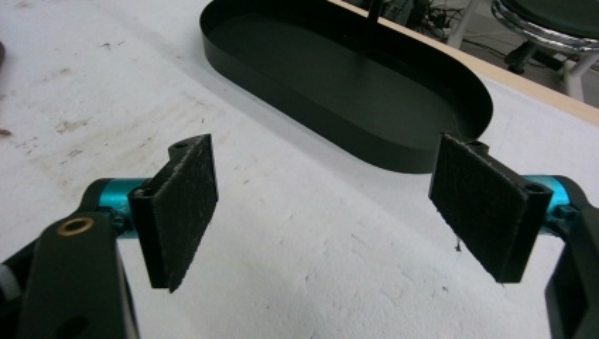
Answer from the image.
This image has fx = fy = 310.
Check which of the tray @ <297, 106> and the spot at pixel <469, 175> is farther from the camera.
The tray @ <297, 106>
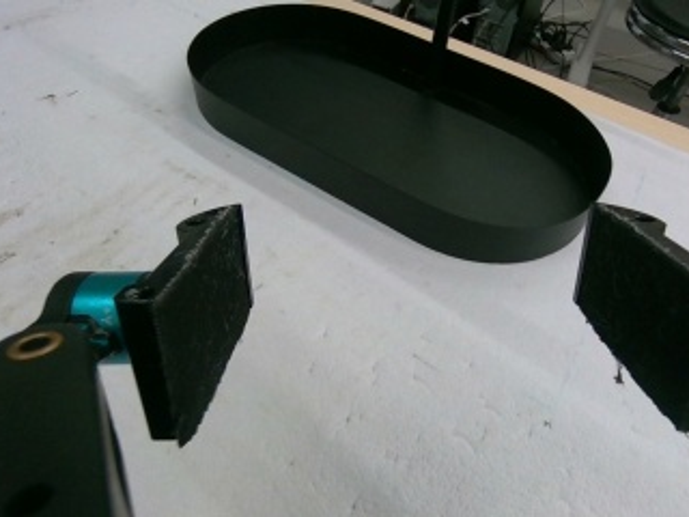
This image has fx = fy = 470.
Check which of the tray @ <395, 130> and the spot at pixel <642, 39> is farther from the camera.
The spot at pixel <642, 39>
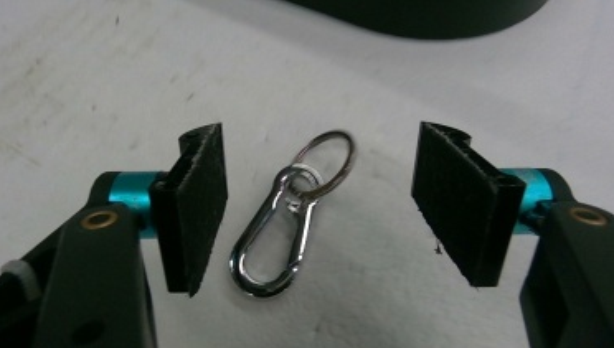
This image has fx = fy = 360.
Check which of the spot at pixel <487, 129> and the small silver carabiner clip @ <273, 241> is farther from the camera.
The spot at pixel <487, 129>
